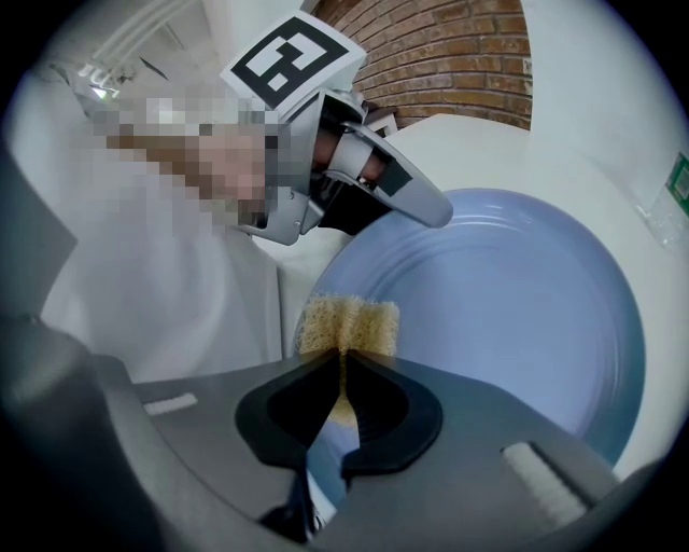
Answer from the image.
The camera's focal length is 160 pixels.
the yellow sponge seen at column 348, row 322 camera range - 11.7 centimeters
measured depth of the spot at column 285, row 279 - 20.5 centimeters
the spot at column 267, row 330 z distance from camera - 14.4 centimeters
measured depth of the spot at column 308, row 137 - 6.6 centimeters
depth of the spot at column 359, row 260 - 13.6 centimeters
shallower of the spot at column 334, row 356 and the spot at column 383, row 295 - the spot at column 334, row 356
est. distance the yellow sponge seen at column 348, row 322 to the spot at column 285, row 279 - 12.1 centimeters
